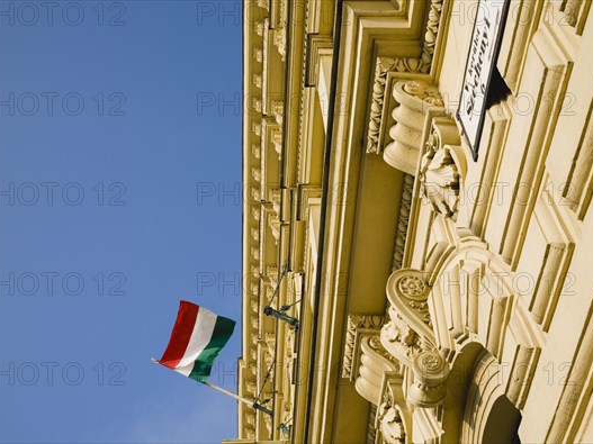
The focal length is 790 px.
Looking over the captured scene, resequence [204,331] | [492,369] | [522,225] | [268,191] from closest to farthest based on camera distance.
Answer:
[522,225], [492,369], [204,331], [268,191]

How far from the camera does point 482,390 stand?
30.9 feet

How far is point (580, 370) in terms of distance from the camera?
6065mm

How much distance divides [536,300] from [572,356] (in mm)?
745

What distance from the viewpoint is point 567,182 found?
6167 mm

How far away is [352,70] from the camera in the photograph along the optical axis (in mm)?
10163

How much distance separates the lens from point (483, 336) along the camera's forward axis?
7.95 meters

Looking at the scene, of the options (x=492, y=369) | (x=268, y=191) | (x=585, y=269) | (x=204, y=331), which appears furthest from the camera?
(x=268, y=191)

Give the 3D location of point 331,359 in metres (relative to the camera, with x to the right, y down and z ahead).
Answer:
(0.56, 2.21, 12.74)

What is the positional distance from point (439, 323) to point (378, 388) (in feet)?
9.80

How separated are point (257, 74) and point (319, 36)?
880 centimetres

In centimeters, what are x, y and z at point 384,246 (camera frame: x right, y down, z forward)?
(130, 37, 1173)

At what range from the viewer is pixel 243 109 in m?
23.1

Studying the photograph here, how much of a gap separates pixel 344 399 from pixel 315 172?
4.69 meters

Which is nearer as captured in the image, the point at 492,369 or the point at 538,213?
the point at 538,213

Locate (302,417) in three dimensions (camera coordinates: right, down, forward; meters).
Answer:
(0.11, 3.79, 15.32)

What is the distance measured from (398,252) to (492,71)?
182 inches

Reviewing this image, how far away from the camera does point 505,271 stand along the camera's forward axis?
752cm

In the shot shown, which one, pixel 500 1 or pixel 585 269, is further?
pixel 500 1

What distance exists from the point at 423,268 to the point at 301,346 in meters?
5.38

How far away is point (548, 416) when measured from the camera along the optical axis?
21.5ft

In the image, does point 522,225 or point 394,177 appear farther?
point 394,177

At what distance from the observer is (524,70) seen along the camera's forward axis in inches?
275
